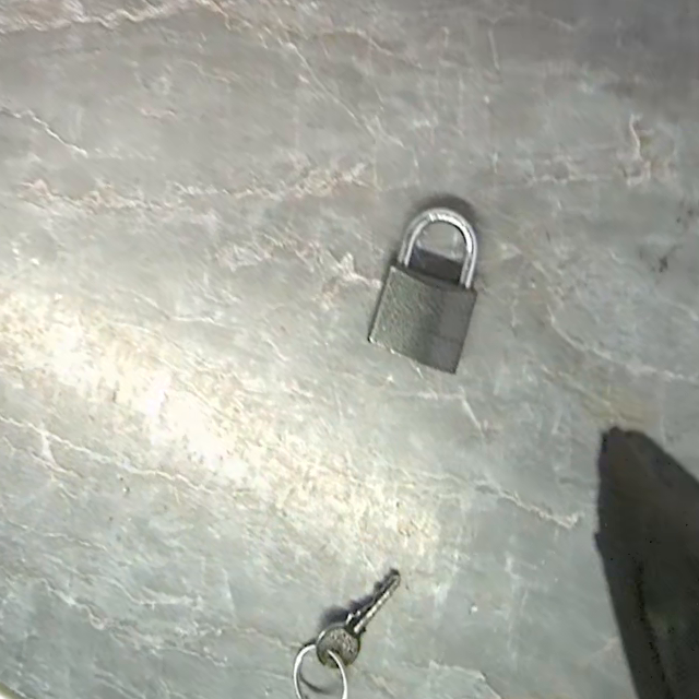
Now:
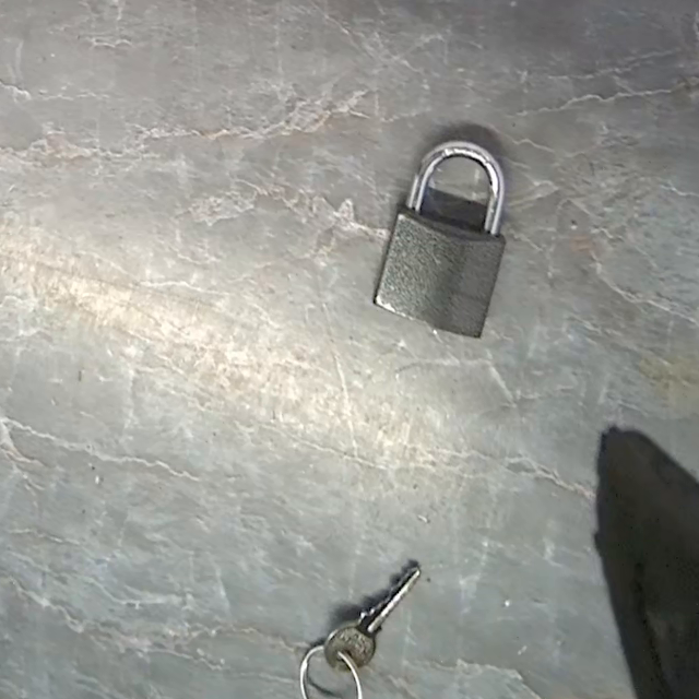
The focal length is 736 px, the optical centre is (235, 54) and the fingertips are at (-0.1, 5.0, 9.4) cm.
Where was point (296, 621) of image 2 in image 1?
[292, 623]
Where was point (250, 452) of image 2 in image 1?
[259, 469]
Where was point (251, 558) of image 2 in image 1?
[255, 564]
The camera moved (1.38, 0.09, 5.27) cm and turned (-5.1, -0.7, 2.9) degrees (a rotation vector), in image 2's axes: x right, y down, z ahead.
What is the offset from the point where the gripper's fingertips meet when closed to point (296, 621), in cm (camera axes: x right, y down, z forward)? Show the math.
In image 1: (292, 623)
Lens distortion: small
Without the rotation = (292, 623) rotated by (5.1, 0.7, -2.9) degrees = (323, 522)
Parallax in y = 522 - 621 = -99 px
Pixels from centre = 522 - 54 = 468 px
Depth = (focal length × move down - pixels from centre × move ahead) / parallax = (736 × 0.09 - 468 × 5.27) / (-99) = (66.24 - 2466.36) / (-99) = -2400.12 / (-99) = 24.2 cm
Right of the camera ≈ 2.0 cm
Down from the camera ≈ 17.5 cm
Offset = (right, down, depth) - fingertips = (2.0, 17.5, 24.2) - (-0.1, 5.0, 9.4) = (2.1, 12.5, 14.8) cm
Is that point where the fingertips would close? no
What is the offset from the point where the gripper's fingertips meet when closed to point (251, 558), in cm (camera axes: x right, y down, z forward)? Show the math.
In image 1: (255, 564)
Lens distortion: small
Without the rotation = (255, 564) rotated by (5.1, 0.7, -2.9) degrees = (285, 471)
Parallax in y = 471 - 558 = -87 px
Pixels from centre = 471 - 54 = 417 px
Depth = (focal length × move down - pixels from centre × move ahead) / parallax = (736 × 0.09 - 417 × 5.27) / (-87) = (66.24 - 2197.59) / (-87) = -2131.35 / (-87) = 24.5 cm
Right of the camera ≈ 0.5 cm
Down from the camera ≈ 15.8 cm
Offset = (right, down, depth) - fingertips = (0.5, 15.8, 24.5) - (-0.1, 5.0, 9.4) = (0.6, 10.8, 15.1) cm
Is that point where the fingertips would close? no
